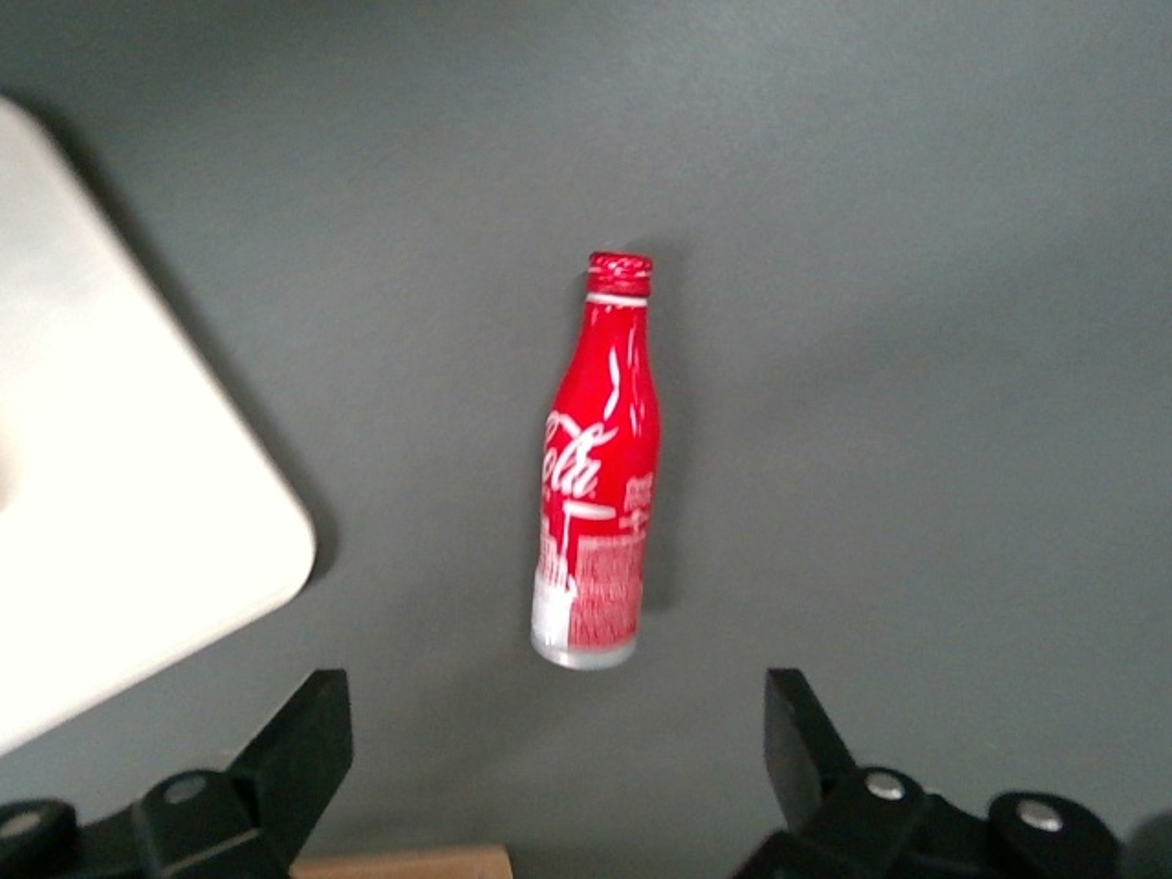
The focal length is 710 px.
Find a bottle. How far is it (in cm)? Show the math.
Position in the image: (597, 480)
Edge pixels: (576, 670), (623, 253)
Span in pixels = sqrt((623 - 576)**2 + (670 - 253)**2) = 420 px
Physical span ~ 18.3 cm
Distance from the camera = focal length * physical span / span in pixels = 710 * 18.3 / 420 = 30.9 cm
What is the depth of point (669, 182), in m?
0.321
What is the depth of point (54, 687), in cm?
37.1
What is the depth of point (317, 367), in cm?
33.6
